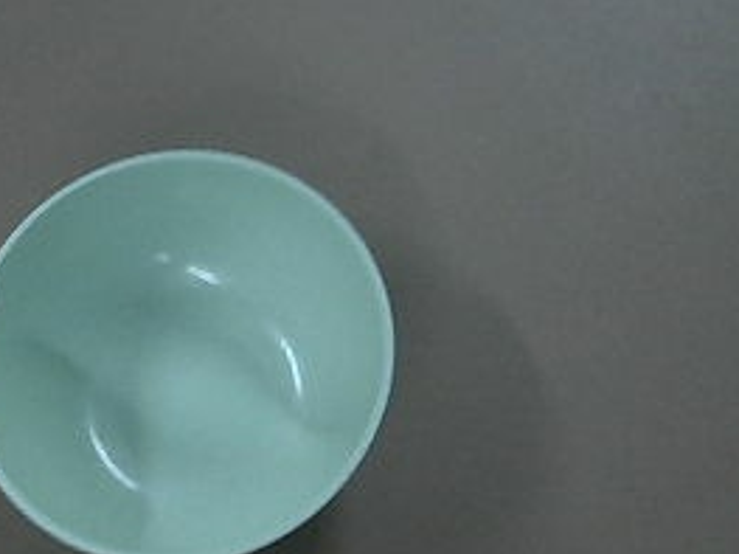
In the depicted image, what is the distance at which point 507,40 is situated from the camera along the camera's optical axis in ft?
1.689

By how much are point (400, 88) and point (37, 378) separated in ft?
0.589

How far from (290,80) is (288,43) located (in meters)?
0.017

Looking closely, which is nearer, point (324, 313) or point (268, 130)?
point (324, 313)

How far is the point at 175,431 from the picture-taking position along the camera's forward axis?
443 mm

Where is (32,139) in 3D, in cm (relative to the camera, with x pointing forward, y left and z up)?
(49.9, 13.1, 5.4)

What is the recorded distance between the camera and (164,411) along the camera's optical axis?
446mm

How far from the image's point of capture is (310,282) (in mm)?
433

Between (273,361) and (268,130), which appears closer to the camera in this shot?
(273,361)

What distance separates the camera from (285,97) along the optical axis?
1.659ft

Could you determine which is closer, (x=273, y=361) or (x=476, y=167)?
(x=273, y=361)

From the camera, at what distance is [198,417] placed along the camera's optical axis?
1.462 feet

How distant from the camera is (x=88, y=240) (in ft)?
1.410

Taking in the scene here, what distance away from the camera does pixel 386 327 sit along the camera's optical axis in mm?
404

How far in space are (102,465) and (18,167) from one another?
0.429ft

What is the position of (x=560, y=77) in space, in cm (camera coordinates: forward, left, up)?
(50.8, -7.0, 7.4)

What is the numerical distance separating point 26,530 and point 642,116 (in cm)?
26.7

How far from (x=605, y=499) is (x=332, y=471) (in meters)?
0.098

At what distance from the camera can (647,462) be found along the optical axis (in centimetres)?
44.5

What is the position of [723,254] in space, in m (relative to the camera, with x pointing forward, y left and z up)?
(0.477, -0.121, 0.007)

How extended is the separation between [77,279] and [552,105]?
190 mm
